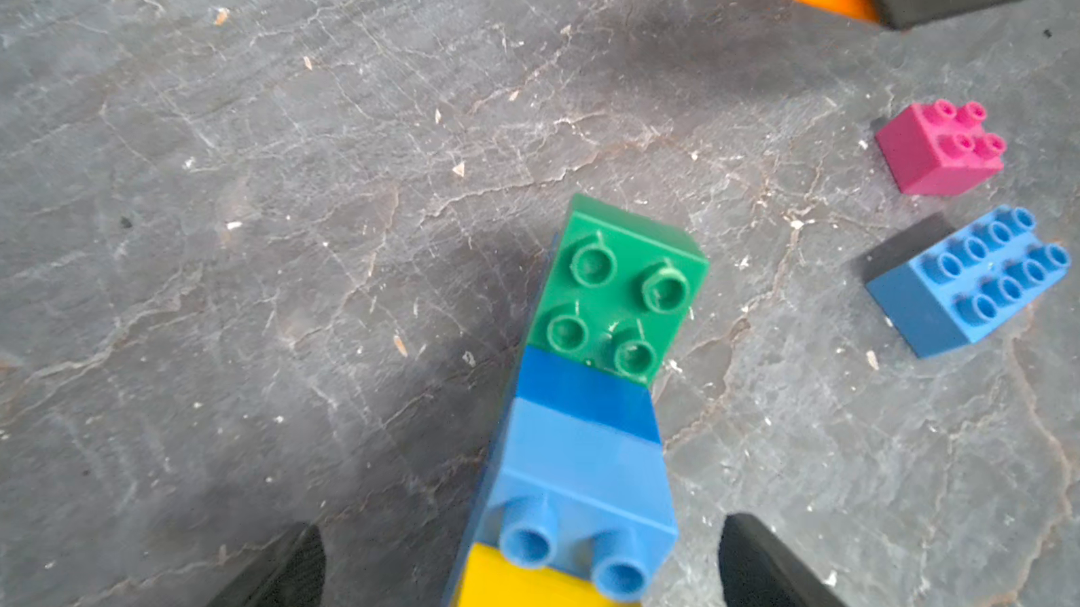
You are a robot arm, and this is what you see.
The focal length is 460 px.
Query: If this image were a map with north pointing up, which of the pink four-stud brick at (941, 145) or the blue eight-stud brick at (970, 281) would lie further north?
Result: The pink four-stud brick
Query: In standard image coordinates, is the x value of the blue eight-stud brick at (970, 281) greater than half the image width?
Result: Yes
Query: Pushing it toward the image centre, which direction does the blue eight-stud brick at (970, 281) go: right or left?
Result: Left
